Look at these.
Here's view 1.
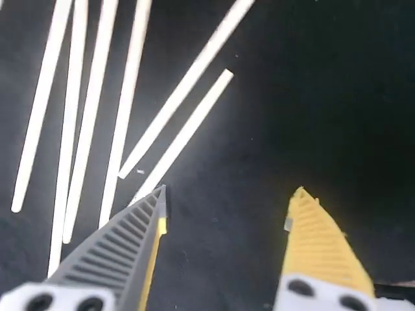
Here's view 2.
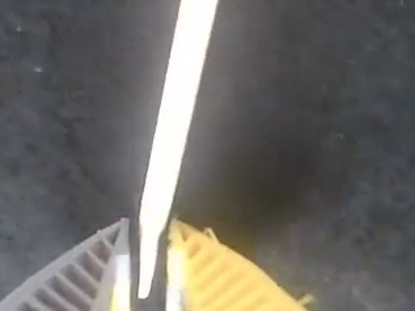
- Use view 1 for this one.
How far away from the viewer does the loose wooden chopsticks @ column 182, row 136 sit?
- ~6.2 inches
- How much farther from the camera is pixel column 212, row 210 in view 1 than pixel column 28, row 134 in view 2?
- 2.2 inches
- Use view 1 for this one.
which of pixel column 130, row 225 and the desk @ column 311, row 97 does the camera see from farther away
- The desk @ column 311, row 97
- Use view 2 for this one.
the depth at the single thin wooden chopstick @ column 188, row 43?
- ~4.1 inches
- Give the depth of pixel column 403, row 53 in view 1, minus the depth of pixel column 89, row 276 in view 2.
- 1.1 inches
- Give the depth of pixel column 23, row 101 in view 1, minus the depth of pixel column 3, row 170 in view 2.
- 1.8 inches
